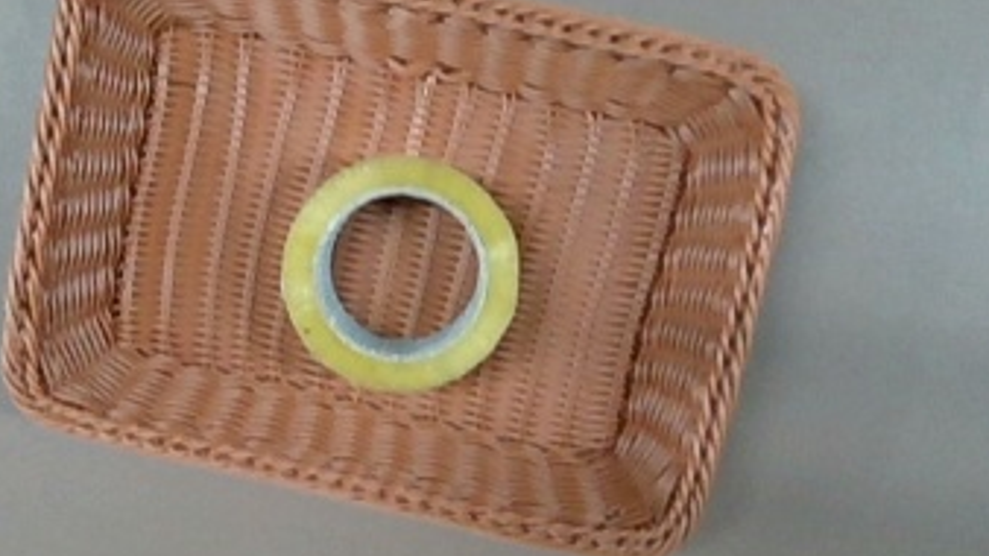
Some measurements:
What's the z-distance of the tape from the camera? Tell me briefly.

Somewhere near 54.0 centimetres.

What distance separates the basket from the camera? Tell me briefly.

That's 55.7 centimetres.

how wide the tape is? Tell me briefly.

I'd say 11.4 centimetres.

